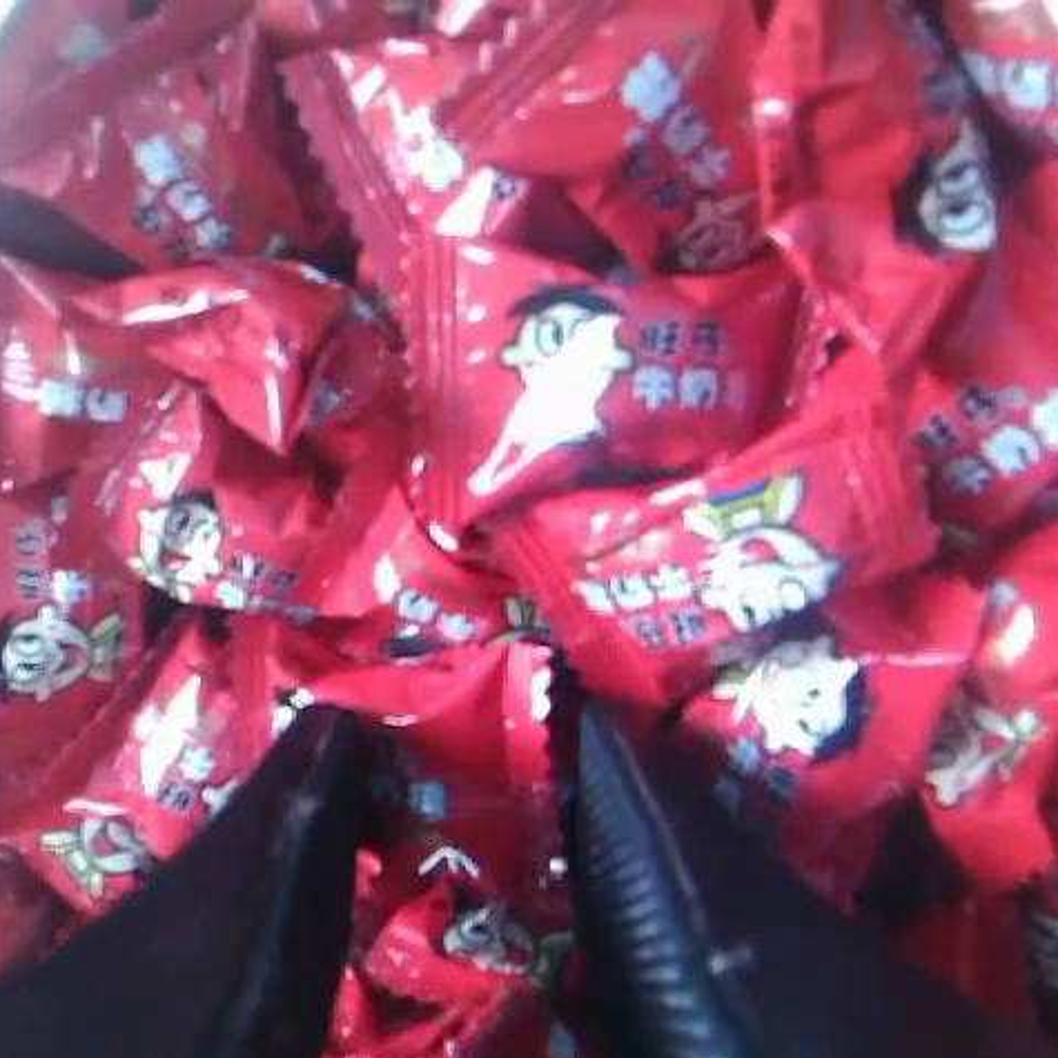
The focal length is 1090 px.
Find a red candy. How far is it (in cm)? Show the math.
Location: (580, 377)
Edge pixels: (415, 383), (775, 407)
Apparent span = √((775 − 415)² + (407 − 383)²) = 361 px
True span ≈ 3.6 cm
Depth = focal length × true span ÷ apparent span = 1090 × 3.6 ÷ 361 = 10.9 cm
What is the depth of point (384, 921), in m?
0.121
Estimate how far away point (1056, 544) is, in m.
0.099
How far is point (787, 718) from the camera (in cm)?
10.9
